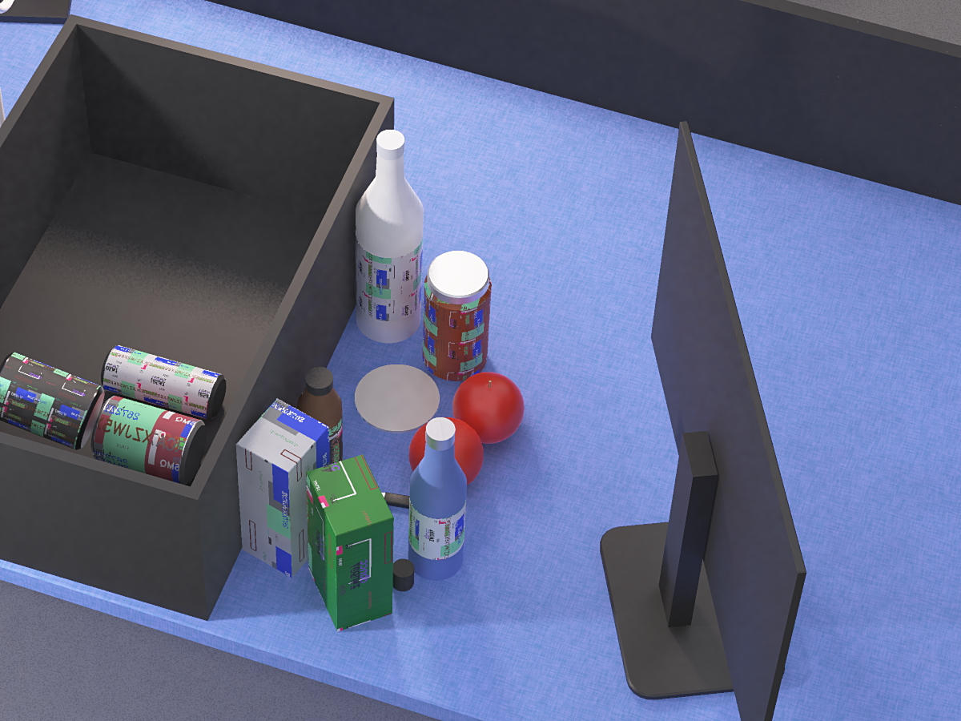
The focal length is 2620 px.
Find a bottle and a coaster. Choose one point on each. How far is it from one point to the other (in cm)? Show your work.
Bottle: pixel (437, 506), depth ≈ 272.8 cm
Coaster: pixel (396, 398), depth ≈ 298.5 cm
Gap in the image plane ≈ 12.0 cm
Depth gap = 298.5 - 272.8 = 25.7 cm
Total distance = √(gap in the image plane² + depth gap²) = √(12.0² + 25.7²) = 28.4 cm
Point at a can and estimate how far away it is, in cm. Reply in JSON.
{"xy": [149, 440], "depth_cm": 285.2}
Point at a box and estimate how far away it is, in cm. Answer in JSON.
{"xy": [279, 484], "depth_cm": 270.8}
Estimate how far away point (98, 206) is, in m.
3.156
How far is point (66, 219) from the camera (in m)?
3.140
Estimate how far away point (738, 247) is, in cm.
315.4
